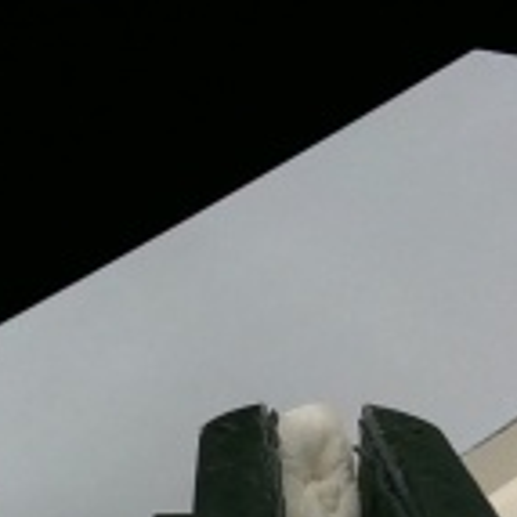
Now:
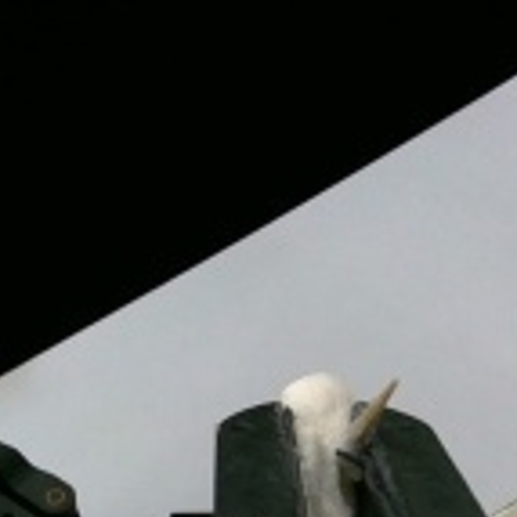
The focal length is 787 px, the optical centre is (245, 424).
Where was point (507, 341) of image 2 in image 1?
[401, 344]
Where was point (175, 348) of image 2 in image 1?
[93, 342]
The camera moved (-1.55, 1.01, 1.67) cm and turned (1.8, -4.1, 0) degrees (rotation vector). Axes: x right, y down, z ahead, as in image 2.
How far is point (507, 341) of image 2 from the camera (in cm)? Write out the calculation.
Same point in image 1: (401, 344)
Lens distortion: small
With the camera's turn undone = (401, 344) rotated by (-1.8, 4.1, 0) degrees = (460, 368)
Shift in x = 460 - 507 = -47 px
Pixels from centre = 460 - 245 = 215 px
Depth = (focal length * move right - pixels from centre * move ahead) / shift = (787 * (-1.55) - 215 * 1.67) / (-47) = (-1219.85 - 359.05) / (-47) = -1578.9 / (-47) = 33.6 cm
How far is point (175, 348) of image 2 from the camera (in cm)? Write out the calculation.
Same point in image 1: (93, 342)
Lens distortion: small
With the camera's turn undone = (93, 342) rotated by (-1.8, 4.1, 0) degrees = (151, 368)
Shift in x = 151 - 175 = -24 px
Pixels from centre = 151 - 245 = -94 px
Depth = (focal length * move right - pixels from centre * move ahead) / shift = (787 * (-1.55) - (-94) * 1.67) / (-24) = (-1219.85 - (-156.98)) / (-24) = -1062.87 / (-24) = 44.3 cm
